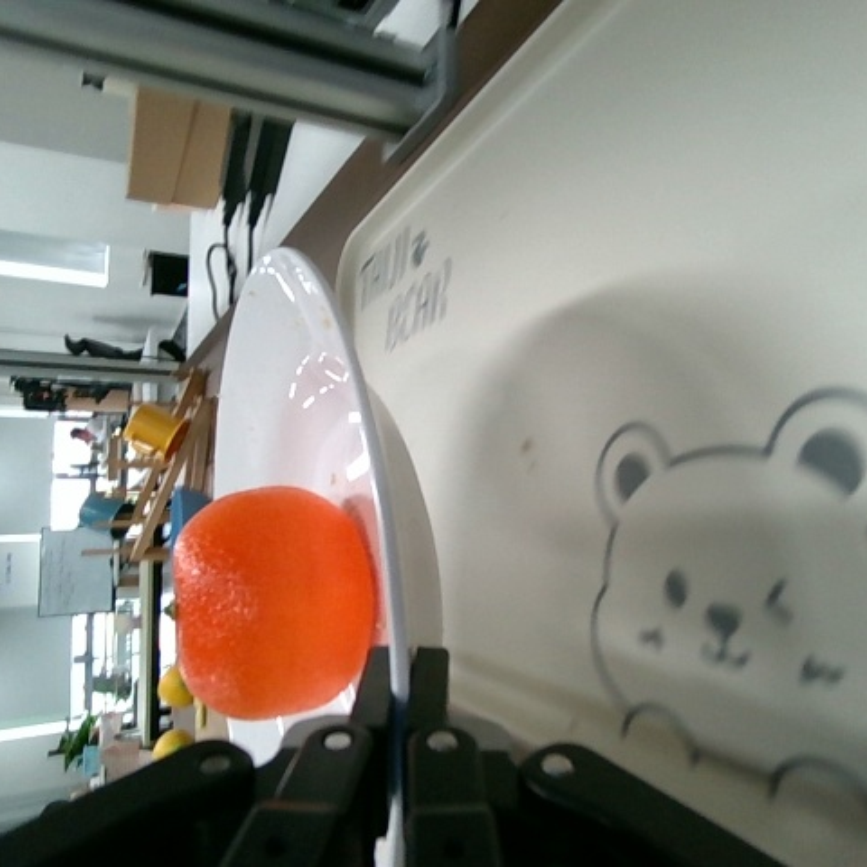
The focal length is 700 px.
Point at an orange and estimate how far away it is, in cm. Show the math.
Pixel: (270, 560)
Edges: (270, 488), (281, 713)
Apparent span = sqrt((281 - 270)^2 + (713 - 488)^2) = 225 px
Real span: about 6.4 cm
Distance from the camera = focal length * real span / apparent span = 700 * 6.4 / 225 = 19.9 cm
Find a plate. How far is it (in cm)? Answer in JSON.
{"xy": [298, 416], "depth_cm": 26.2}
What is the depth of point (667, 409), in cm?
21.2
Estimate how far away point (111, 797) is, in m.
0.102
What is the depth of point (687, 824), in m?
0.096
